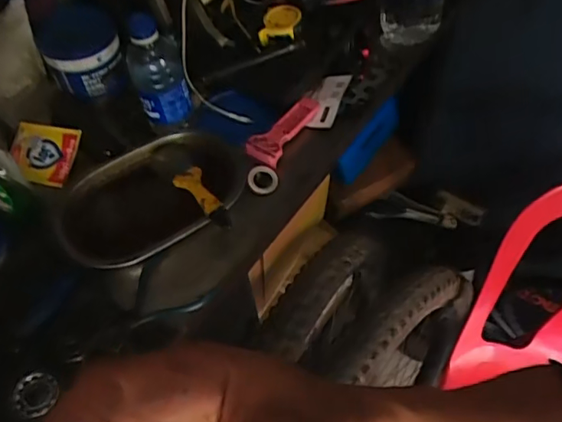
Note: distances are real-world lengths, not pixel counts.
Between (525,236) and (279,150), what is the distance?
0.40 metres

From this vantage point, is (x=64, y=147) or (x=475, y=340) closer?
(x=64, y=147)

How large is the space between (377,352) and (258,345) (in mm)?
157

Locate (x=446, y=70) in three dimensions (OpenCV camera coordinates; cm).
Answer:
(27.6, -23.3, 85.9)

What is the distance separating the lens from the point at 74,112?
71.6 centimetres

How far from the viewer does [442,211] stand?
1.28 metres

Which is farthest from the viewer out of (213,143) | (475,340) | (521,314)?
(521,314)

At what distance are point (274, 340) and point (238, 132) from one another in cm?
29.2

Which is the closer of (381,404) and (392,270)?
(381,404)

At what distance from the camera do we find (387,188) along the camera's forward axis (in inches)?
43.15

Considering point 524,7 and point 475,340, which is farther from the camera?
point 475,340

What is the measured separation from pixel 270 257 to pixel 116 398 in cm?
63.1

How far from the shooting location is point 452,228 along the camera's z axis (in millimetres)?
1285

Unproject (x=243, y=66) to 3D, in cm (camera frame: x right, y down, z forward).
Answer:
(-4.9, -19.0, 68.3)

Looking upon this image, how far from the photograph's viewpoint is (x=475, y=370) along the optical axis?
0.89 meters

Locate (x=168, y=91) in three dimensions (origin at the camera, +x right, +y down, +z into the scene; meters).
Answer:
(-0.139, -0.147, 0.643)

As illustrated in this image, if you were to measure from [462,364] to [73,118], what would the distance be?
73.7 cm

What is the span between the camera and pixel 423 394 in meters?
0.29

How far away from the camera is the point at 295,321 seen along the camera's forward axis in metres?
0.72

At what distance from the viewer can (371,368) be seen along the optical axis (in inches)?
26.85

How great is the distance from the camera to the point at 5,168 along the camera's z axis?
57.9cm

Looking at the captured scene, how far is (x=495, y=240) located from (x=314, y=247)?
0.42 meters

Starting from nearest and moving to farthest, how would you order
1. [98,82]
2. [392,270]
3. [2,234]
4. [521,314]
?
[2,234], [98,82], [392,270], [521,314]
